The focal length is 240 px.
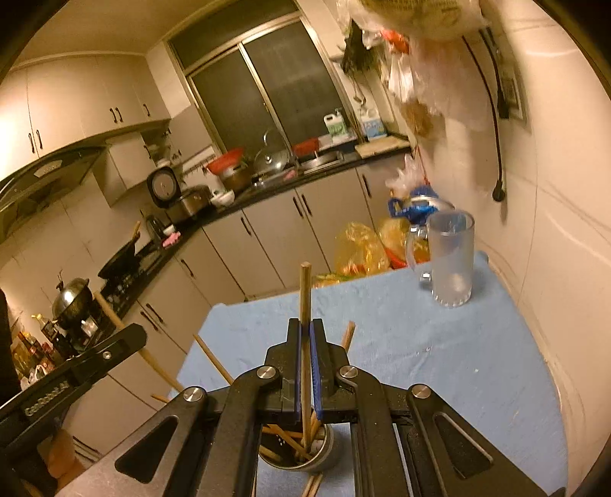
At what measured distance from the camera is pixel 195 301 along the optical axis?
52.39 inches

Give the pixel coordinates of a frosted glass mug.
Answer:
[450, 260]

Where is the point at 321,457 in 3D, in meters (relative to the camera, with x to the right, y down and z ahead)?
(0.021, 0.197, 0.179)

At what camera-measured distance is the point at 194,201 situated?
145.8cm

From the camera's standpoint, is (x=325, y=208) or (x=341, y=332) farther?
(x=325, y=208)

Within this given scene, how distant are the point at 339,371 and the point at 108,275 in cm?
149.9

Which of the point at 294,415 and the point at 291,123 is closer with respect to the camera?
the point at 294,415

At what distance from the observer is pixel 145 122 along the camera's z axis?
4.141ft

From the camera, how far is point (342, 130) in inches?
61.33

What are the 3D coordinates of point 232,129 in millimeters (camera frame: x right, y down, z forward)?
(-582, -1142, 1693)

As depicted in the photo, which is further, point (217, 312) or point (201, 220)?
point (201, 220)

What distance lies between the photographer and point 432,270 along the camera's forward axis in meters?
0.36

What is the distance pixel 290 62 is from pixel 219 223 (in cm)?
140.2

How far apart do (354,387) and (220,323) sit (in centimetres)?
56.1

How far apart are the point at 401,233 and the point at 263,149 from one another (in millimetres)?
1497

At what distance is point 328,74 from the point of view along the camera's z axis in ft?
4.50

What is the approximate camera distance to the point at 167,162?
1623mm

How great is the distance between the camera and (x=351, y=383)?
6.8cm
